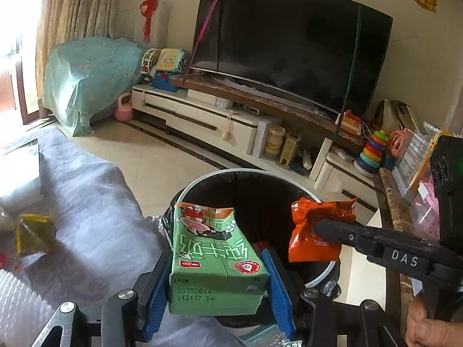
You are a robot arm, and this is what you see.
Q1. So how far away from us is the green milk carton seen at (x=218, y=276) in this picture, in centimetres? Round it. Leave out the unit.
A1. 9

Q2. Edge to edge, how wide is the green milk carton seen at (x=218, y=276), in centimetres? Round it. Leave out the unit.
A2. 4

